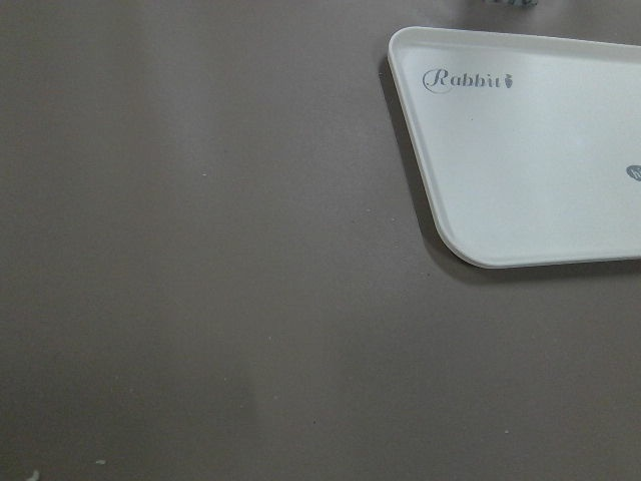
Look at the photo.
Input: What's the range from the camera to the spot at (x=620, y=162)?
a: 22.8 centimetres b: 38.3 centimetres
Output: b
Input: What's the range from the camera to the spot at (x=546, y=66)?
a: 416.5 centimetres b: 42.3 centimetres c: 194.3 centimetres d: 90.6 centimetres
Output: b
Input: What's the range from the camera to the spot at (x=159, y=83)?
a: 12.0 centimetres b: 19.8 centimetres c: 32.5 centimetres
Output: c
Input: What's the range from the camera to the spot at (x=567, y=389)?
a: 13.8 centimetres b: 28.1 centimetres
Output: b
Input: What's the range from the camera to the spot at (x=371, y=237)?
a: 100.6 centimetres b: 55.1 centimetres c: 30.2 centimetres d: 16.5 centimetres
Output: c
